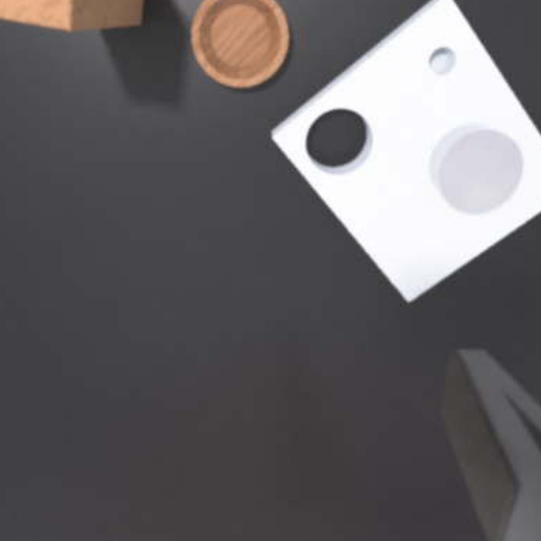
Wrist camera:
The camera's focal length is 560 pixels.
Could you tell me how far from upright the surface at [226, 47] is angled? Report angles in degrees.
90
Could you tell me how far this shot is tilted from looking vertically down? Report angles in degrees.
25
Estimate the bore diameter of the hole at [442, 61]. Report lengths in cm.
1.8
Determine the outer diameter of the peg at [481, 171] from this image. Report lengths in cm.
5.4
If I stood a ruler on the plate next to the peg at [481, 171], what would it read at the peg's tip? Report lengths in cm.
2.2
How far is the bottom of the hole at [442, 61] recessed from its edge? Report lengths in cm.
1.8
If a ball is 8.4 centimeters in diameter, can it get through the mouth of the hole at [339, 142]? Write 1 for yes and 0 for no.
0
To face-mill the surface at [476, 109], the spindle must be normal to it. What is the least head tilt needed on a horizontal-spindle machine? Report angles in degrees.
90
